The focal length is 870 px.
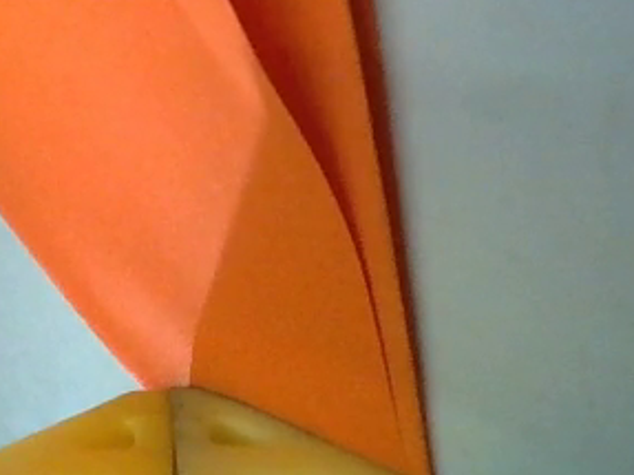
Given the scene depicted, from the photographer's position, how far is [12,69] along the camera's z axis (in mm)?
85

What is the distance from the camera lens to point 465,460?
73 mm

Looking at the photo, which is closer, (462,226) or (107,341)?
(462,226)

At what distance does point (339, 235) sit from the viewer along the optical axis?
69mm

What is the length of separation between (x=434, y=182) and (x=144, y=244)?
0.112ft

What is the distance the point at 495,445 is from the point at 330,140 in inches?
1.03

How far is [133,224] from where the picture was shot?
3.35 inches

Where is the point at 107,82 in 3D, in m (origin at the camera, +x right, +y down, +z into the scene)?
(-0.019, -0.014, 0.077)

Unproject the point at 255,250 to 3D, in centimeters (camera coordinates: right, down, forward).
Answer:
(-0.5, 0.1, 7.6)

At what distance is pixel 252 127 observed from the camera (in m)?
0.069

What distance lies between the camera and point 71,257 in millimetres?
95

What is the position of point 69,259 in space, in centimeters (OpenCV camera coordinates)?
(-2.8, 0.3, 9.6)

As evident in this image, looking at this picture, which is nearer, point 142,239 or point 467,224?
point 467,224

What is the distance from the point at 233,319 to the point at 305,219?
0.017 meters

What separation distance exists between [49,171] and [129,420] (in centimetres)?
2.7

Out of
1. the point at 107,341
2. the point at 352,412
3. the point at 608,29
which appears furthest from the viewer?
the point at 107,341

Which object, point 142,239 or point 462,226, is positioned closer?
point 462,226

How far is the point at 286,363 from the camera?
0.080 meters

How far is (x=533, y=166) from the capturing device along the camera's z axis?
0.057m

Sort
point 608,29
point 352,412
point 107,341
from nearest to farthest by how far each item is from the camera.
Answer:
point 608,29, point 352,412, point 107,341

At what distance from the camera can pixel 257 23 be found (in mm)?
63

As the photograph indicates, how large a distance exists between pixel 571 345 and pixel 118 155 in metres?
0.043
